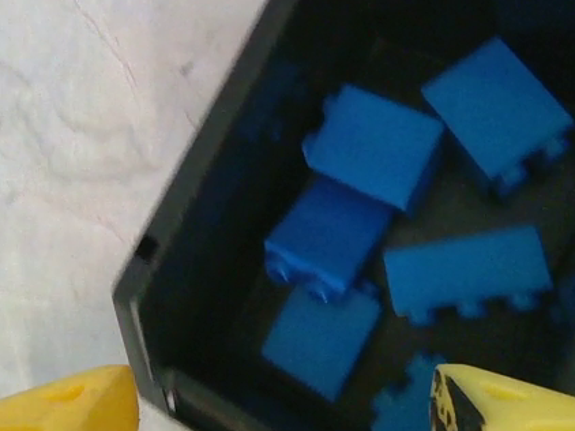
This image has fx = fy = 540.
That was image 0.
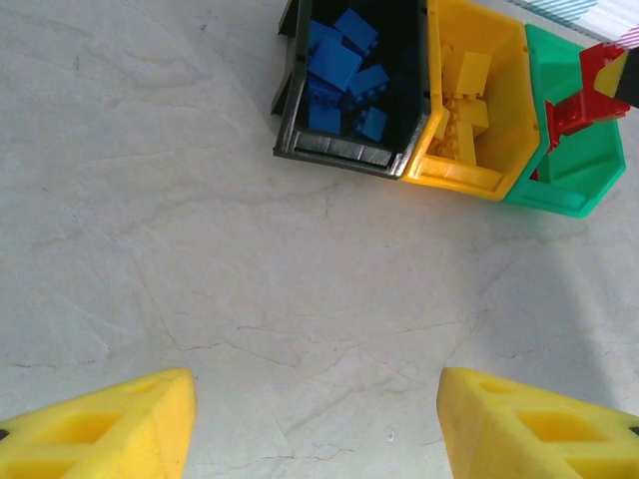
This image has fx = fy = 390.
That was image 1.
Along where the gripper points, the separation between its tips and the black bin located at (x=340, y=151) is 0.270 m.
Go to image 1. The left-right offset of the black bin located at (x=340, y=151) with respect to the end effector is 0.022 m right.
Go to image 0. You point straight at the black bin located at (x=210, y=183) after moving 0.021 m left and 0.005 m up.
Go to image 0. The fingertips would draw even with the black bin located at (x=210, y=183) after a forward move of 0.074 m.
